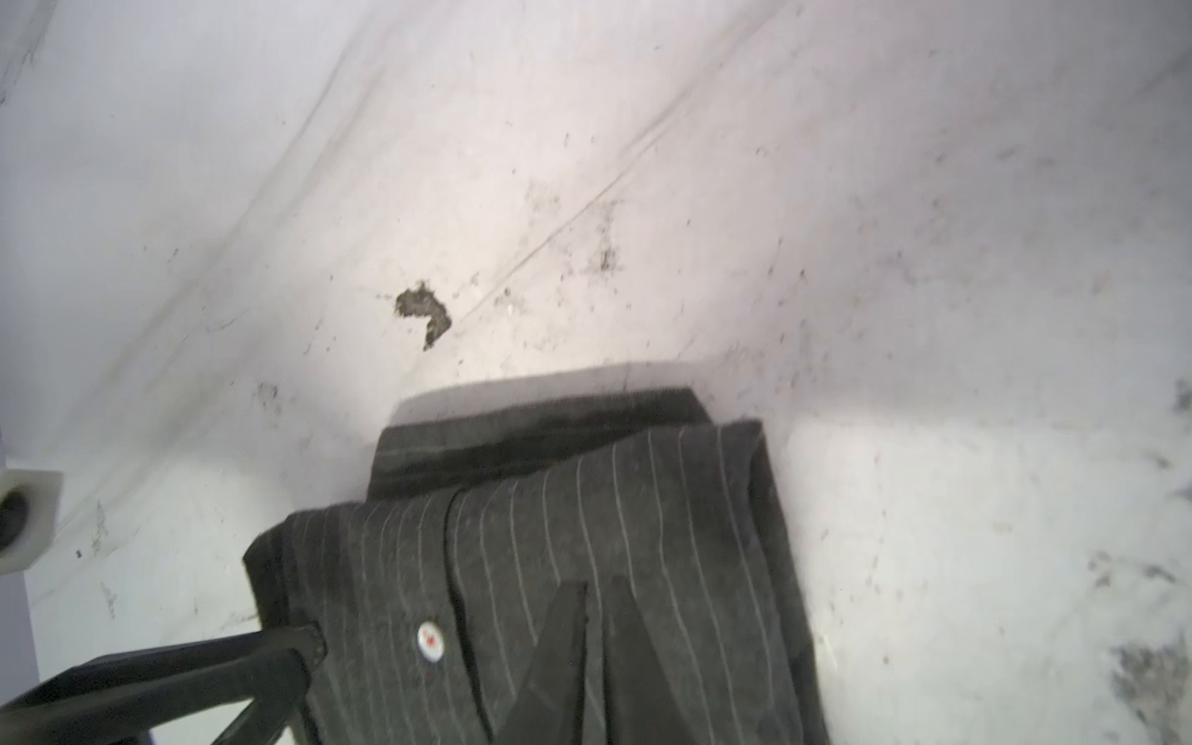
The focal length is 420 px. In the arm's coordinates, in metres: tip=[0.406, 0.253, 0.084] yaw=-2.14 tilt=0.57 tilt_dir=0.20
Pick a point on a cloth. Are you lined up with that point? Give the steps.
Cloth: at (515, 500)
Where the gripper would land: (622, 548)
Offset right in the image: about -0.035 m
Offset up in the image: about 0.008 m
Image right, in the arm's axes = (cos(yaw), sin(yaw)) = (cos(-2.14), sin(-2.14)) = (-0.539, -0.842)
Image up, in the arm's axes = (-sin(yaw), cos(yaw)) = (0.842, -0.539)
Move = offset right * image right + offset up * image up = -0.035 * (-0.539, -0.842) + 0.008 * (0.842, -0.539) = (0.026, 0.025) m
Target = tip + move = (0.406, 0.253) + (0.026, 0.025) = (0.432, 0.278) m
Length of the move = sqrt(0.026^2 + 0.025^2) = 0.036 m
Lined up (within 0.02 m)? 0.036 >= 0.02, so no
